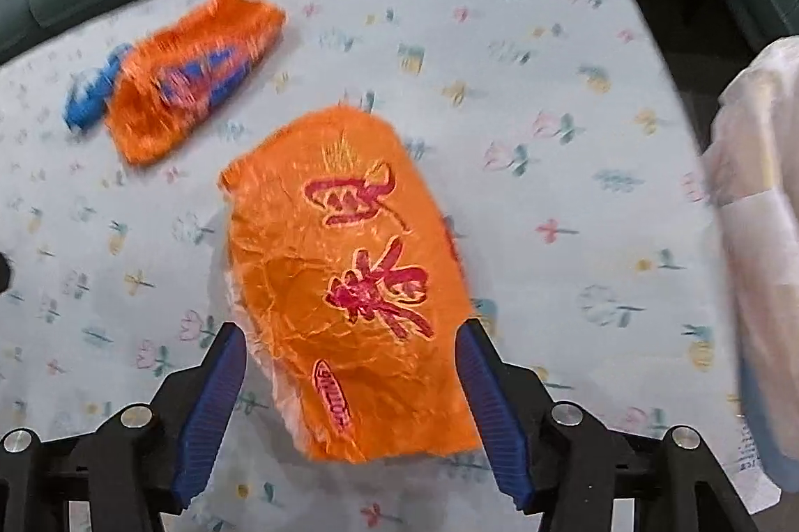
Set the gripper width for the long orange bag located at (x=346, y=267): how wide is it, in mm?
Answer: 77 millimeters
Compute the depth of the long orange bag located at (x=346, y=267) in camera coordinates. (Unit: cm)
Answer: 14.1 centimeters
